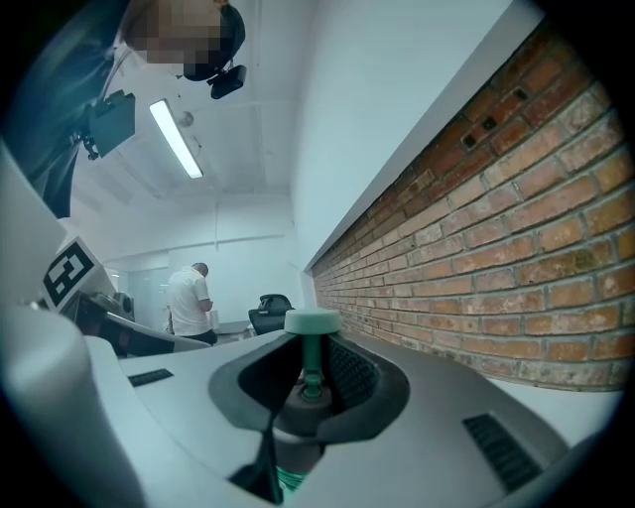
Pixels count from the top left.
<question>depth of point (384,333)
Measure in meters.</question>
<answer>0.710</answer>
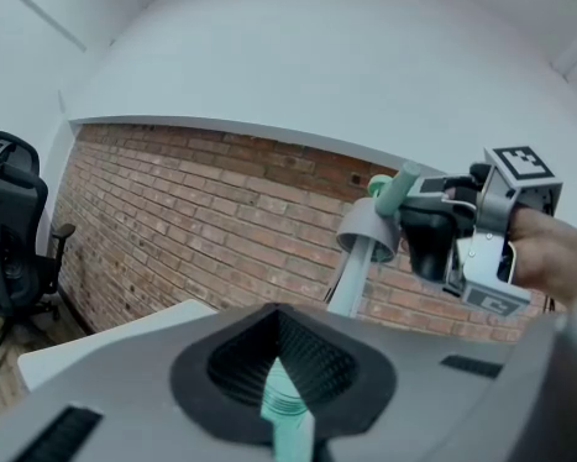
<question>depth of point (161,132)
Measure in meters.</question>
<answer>0.786</answer>
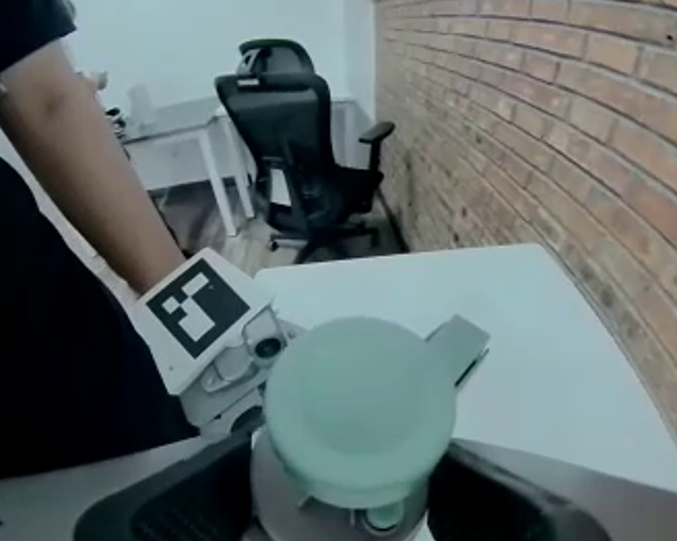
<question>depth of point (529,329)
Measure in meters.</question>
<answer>0.453</answer>
